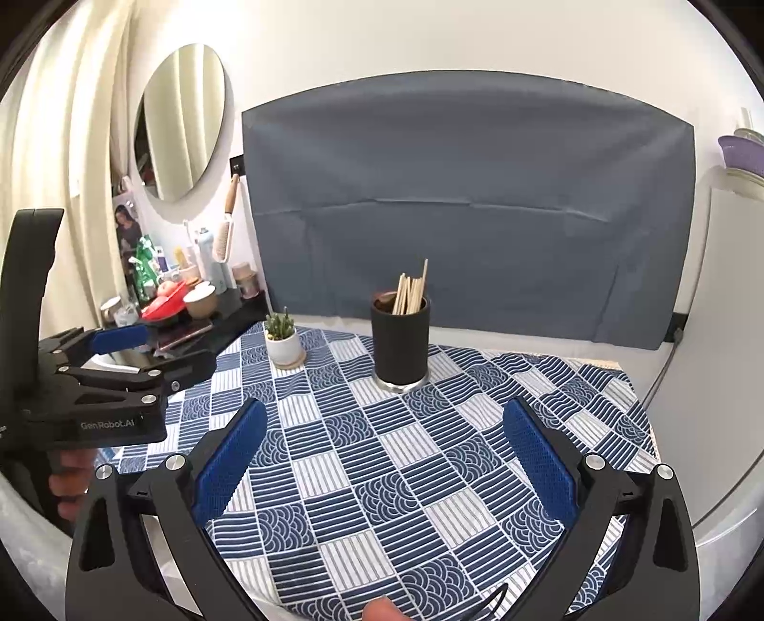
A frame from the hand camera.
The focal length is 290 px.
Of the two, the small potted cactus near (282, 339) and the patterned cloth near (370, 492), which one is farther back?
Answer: The small potted cactus.
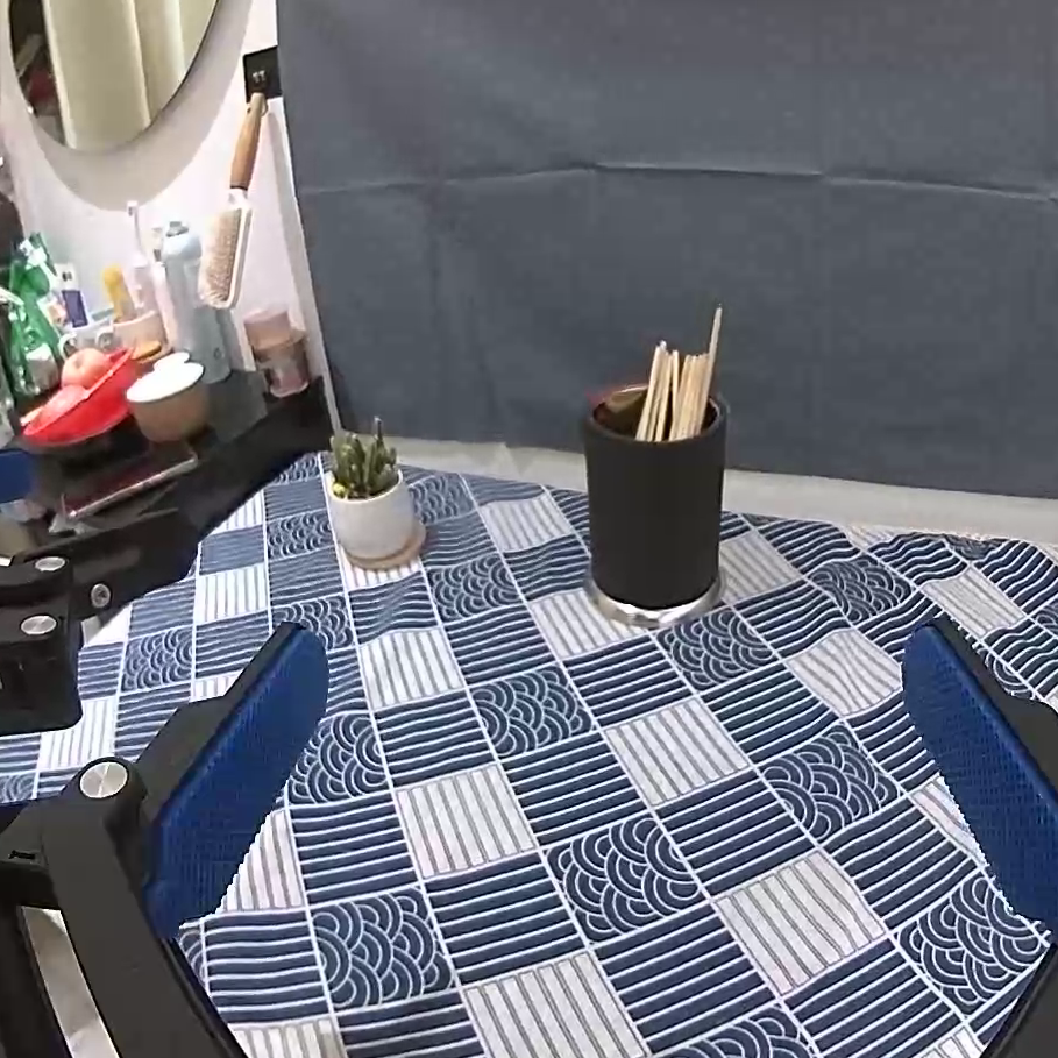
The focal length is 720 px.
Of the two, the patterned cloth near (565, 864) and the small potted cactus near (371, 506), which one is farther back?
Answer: The small potted cactus.
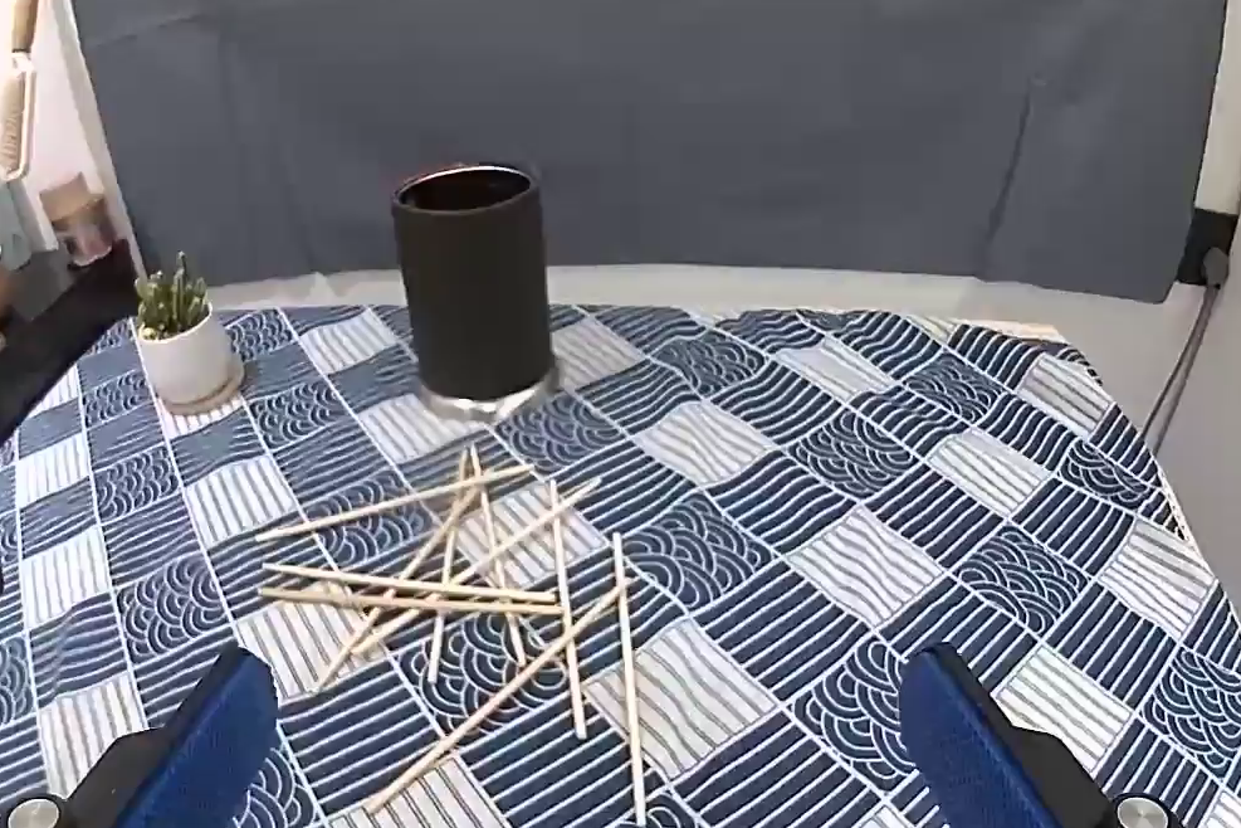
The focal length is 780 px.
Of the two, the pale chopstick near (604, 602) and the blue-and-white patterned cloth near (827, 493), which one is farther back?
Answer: The blue-and-white patterned cloth.
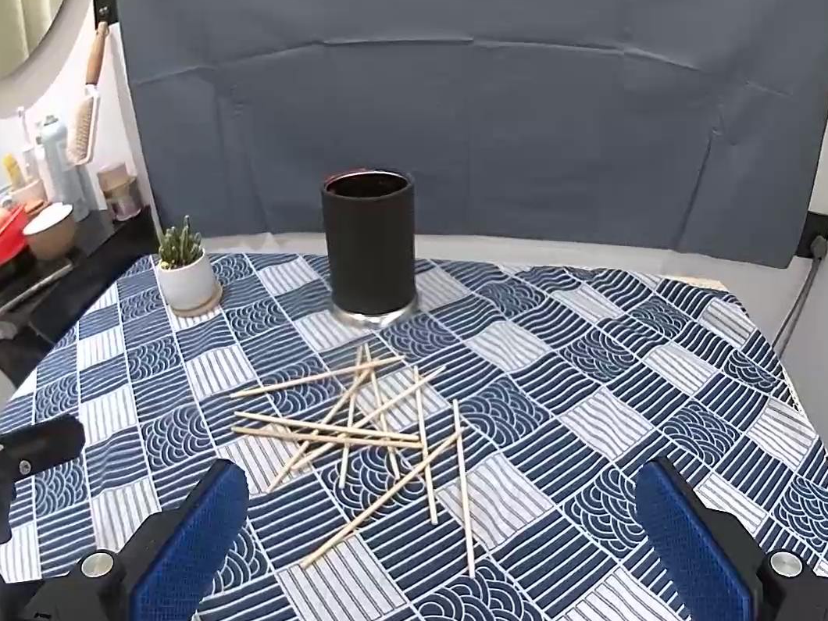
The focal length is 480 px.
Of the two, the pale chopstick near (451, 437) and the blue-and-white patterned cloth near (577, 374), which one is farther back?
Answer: The blue-and-white patterned cloth.
